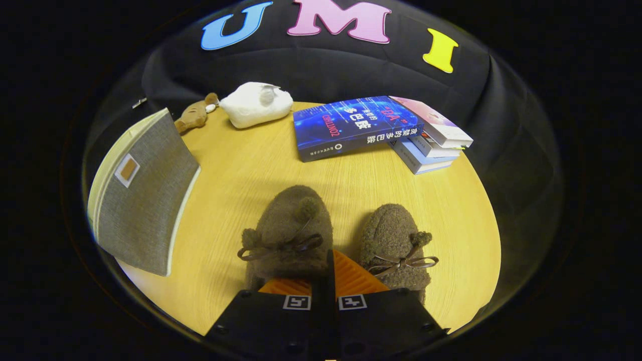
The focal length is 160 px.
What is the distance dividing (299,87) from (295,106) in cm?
13.5

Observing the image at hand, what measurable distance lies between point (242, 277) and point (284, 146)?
0.293 meters

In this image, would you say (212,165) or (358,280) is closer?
(358,280)

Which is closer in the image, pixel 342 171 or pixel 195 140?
pixel 342 171

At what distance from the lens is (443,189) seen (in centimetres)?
29.3

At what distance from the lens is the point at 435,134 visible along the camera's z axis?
289 millimetres

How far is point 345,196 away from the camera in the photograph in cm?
26.5

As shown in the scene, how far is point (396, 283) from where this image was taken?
112mm

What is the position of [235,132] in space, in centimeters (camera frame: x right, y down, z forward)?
(-23.9, -16.8, 37.1)

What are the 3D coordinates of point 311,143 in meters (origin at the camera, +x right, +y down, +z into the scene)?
(-0.025, -0.090, 0.285)

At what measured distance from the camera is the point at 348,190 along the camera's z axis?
273 millimetres

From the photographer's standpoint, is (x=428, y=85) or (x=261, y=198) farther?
(x=428, y=85)

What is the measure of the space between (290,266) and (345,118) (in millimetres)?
322

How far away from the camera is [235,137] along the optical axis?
35.6 cm

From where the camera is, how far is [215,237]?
0.198m

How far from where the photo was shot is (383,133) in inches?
11.12

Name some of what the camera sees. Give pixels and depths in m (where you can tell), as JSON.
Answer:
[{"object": "round wooden table", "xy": [241, 165], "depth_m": 0.294}, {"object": "grey fabric storage box", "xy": [145, 201]}, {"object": "white plush", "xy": [257, 103], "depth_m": 0.319}, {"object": "small brown plush toy", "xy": [194, 115]}, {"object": "blue book", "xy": [350, 125], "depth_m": 0.297}]

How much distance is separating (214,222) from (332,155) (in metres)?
0.260
